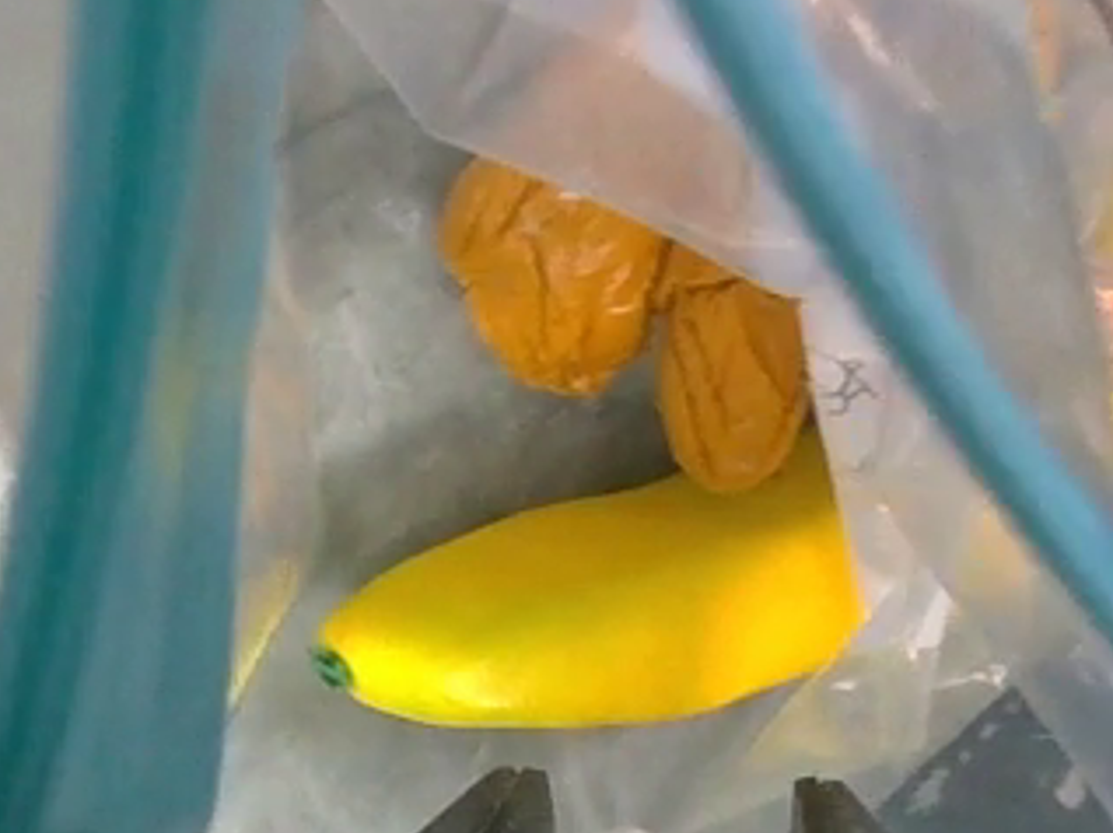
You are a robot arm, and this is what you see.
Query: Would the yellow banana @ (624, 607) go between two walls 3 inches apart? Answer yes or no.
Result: yes
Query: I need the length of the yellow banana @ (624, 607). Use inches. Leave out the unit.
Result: 2.9
